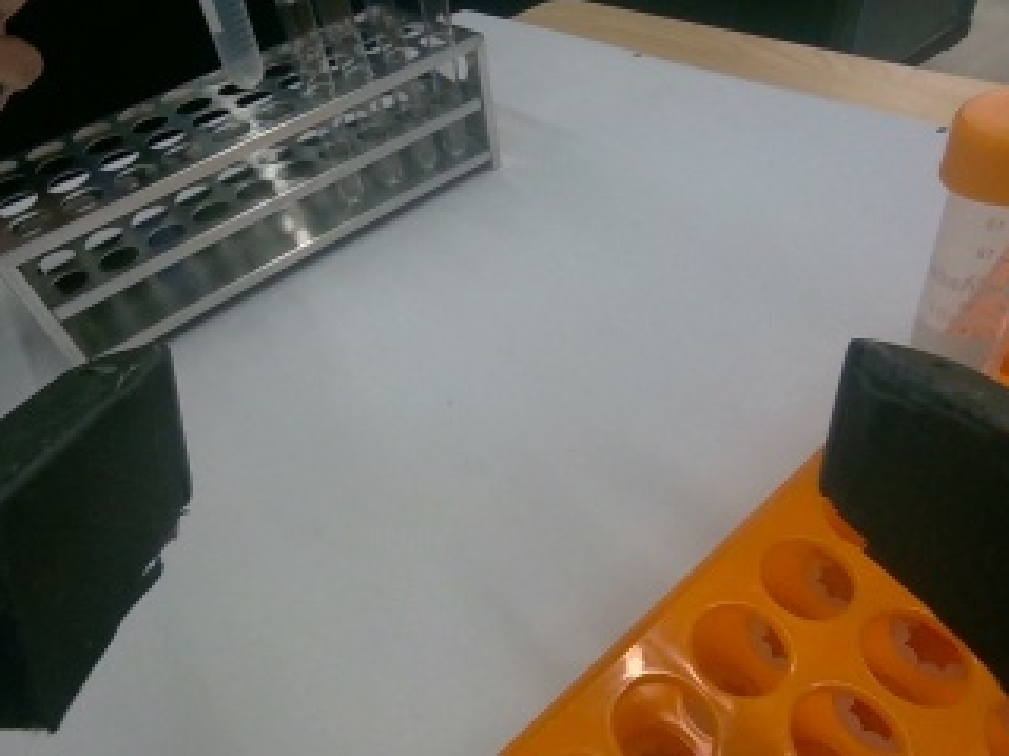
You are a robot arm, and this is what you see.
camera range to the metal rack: 30.2 centimeters
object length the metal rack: 24.1 centimeters
